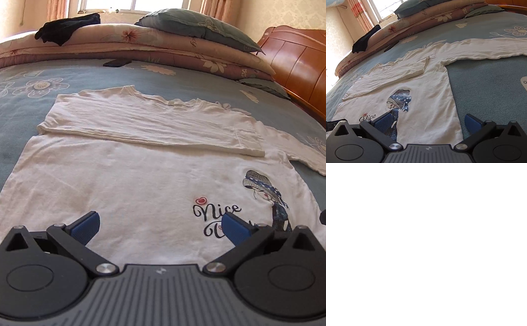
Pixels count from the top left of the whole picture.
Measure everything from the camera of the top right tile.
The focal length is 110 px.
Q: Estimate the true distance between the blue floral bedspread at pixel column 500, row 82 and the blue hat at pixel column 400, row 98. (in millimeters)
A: ~210 mm
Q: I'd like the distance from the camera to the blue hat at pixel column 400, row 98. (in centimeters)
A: ~24.6 cm
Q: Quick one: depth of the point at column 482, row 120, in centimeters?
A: ~13.6 cm
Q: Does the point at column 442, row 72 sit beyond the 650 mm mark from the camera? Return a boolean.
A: false
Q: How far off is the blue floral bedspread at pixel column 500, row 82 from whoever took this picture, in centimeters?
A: ~17.2 cm
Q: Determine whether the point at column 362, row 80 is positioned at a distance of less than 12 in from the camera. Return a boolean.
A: false
